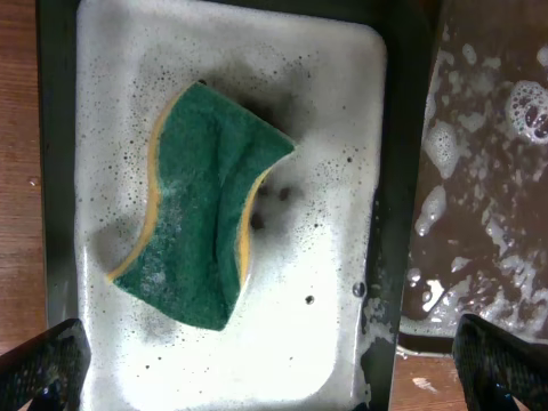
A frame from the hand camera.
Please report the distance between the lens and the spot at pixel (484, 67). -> around 25.0 centimetres
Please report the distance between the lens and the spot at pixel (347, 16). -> around 21.2 centimetres
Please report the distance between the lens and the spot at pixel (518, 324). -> around 29.0 centimetres
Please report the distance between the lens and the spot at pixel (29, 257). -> around 19.7 centimetres
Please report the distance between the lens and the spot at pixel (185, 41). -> around 19.8 centimetres
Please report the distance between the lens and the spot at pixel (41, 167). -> around 17.4 centimetres
